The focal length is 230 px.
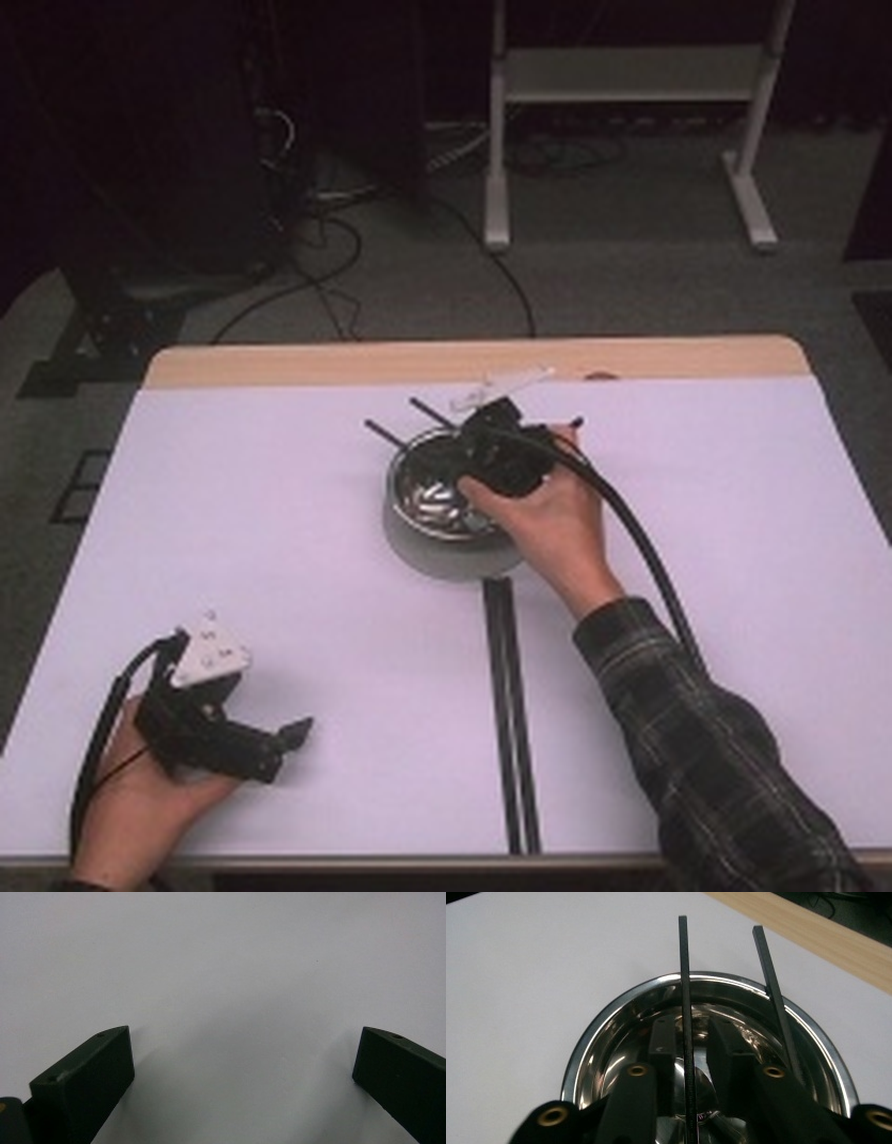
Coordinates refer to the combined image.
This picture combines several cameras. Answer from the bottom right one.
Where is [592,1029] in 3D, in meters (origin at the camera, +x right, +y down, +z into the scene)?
(-0.043, 0.006, 0.130)

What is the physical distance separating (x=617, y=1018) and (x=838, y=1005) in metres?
0.18

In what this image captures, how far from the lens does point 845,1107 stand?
98 millimetres

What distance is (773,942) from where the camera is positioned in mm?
237

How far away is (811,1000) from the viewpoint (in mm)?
198

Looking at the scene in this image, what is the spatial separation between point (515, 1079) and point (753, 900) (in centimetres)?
34.0

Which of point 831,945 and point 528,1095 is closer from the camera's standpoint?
point 528,1095

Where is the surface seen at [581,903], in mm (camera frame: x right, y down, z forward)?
(-108, -142, 284)

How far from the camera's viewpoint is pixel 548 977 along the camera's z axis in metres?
0.22

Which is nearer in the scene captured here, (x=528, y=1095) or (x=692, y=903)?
(x=528, y=1095)

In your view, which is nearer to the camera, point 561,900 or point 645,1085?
point 645,1085

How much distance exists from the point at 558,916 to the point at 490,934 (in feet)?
0.25

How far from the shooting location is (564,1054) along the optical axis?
0.18 metres

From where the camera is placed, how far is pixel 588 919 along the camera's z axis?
26.6 centimetres

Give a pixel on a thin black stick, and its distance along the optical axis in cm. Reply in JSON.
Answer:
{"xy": [685, 985], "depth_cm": 12.2}

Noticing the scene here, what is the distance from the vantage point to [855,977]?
210 mm

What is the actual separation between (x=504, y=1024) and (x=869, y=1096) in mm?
279

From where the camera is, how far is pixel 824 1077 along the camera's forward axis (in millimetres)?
115
